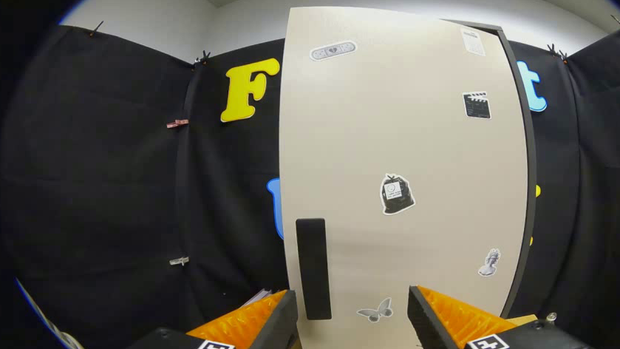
Operator: Is the surface at (168,234) nearer to the point the photo was taken from than the surface at (473,187)? Yes or no?
Robot: No
Operator: How long would a straight line from the cabinet door at (403,195) to the surface at (534,239) be in cm? Reply in plain English.
Robot: Just about 89.1 centimeters.
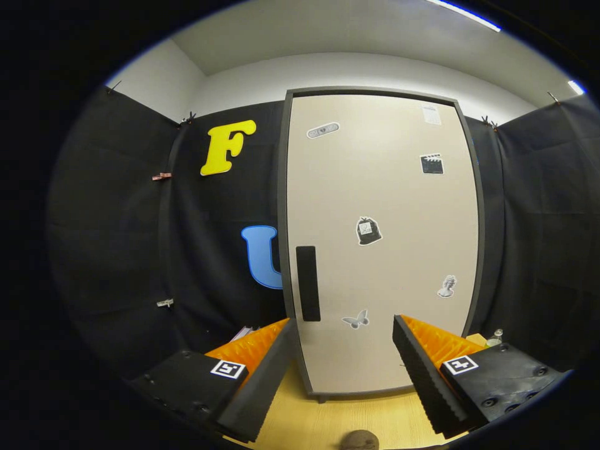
Operator: Is the surface at (182,302) nearer to the point the photo was taken from than the surface at (376,285)? Yes or no?
Robot: No
Operator: How long would a straight line from the surface at (376,285) to the dark vertical handle at (307,283) be in cm? Reply in plain English.
Robot: Just about 12.5 centimeters.
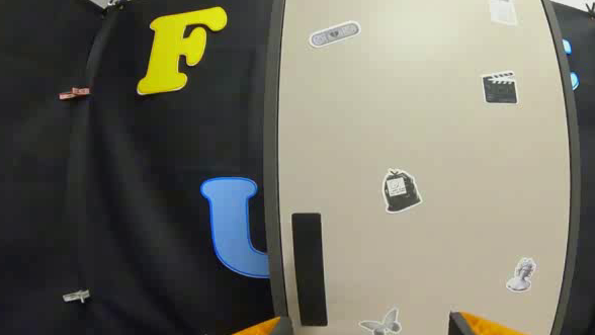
Operator: How long would a straight line from the butterfly at (381,327) to the black vertical handle at (309,268) be in cm? Reply in plain English.
Robot: Just about 12.4 centimeters.
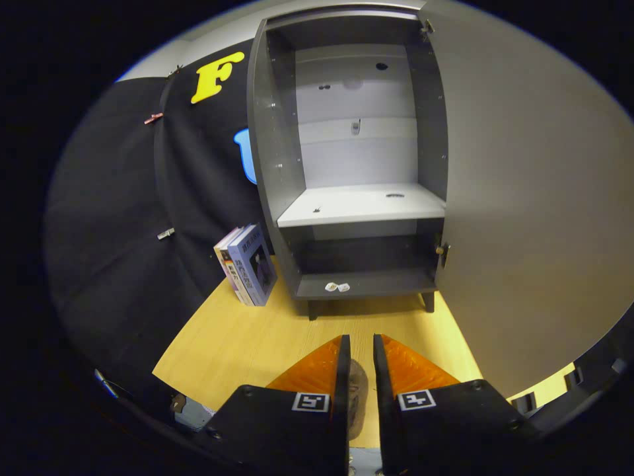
Operator: How long would a straight line from the shoe cabinet at (355,166) to the surface at (411,160) be in cm? Reply in plain English.
Robot: Just about 16.4 centimeters.
